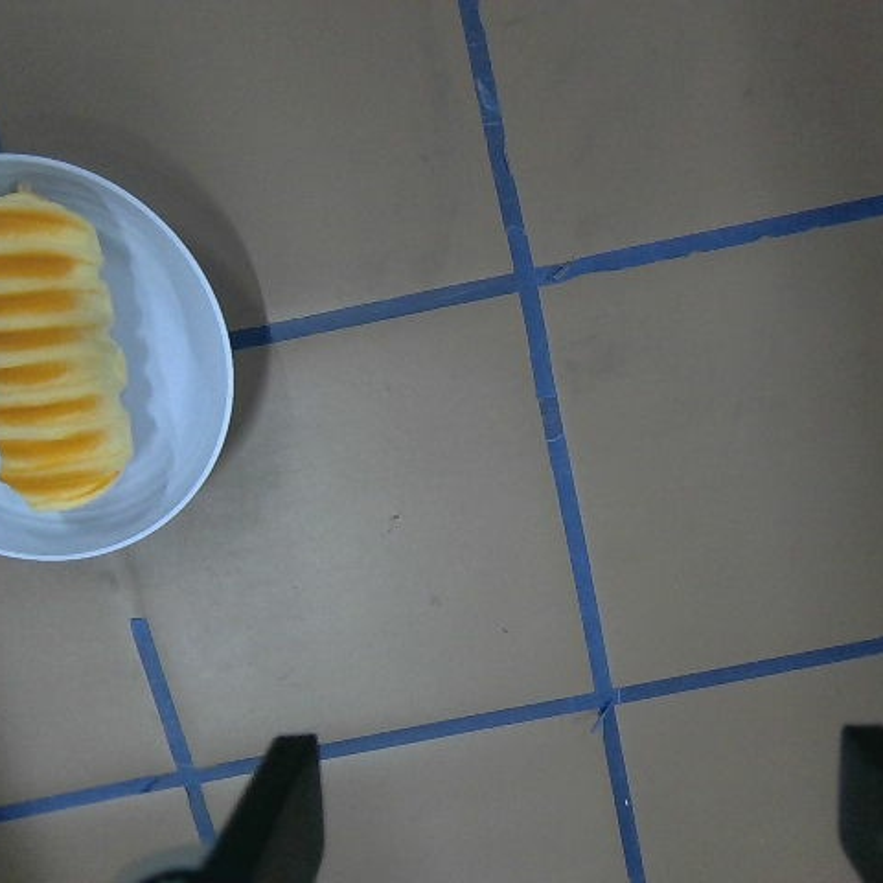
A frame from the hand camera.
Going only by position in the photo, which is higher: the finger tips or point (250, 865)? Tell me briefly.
The finger tips are higher in the photo.
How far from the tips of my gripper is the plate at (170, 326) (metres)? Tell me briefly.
The plate at (170, 326) is 0.353 m away.
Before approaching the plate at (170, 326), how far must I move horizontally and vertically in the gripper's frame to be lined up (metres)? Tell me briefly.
Shift 0.187 m left and 0.085 m up.
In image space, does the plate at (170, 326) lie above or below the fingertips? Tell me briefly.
In the image, the plate at (170, 326) is above the fingertips.
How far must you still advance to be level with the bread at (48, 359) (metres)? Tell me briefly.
0.245 m from the fingertips.
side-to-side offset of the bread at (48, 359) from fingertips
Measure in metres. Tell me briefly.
About 0.228 m left, I think.
